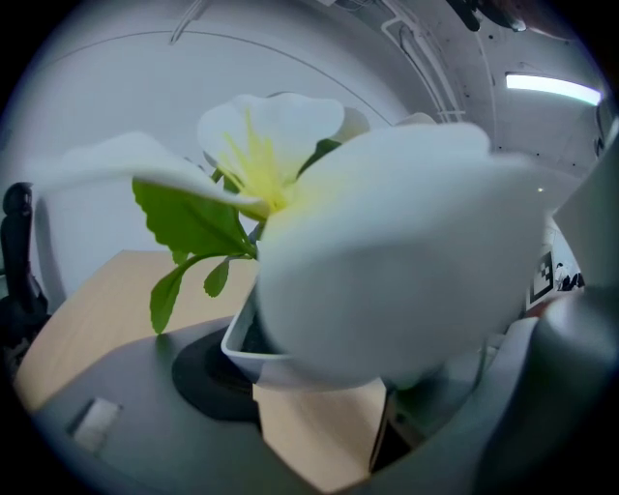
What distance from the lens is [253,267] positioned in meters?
0.653

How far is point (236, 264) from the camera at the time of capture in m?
0.646

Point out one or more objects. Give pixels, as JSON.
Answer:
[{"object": "white pot", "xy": [242, 349]}]

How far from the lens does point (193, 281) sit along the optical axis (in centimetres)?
44.2

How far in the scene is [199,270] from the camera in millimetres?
518
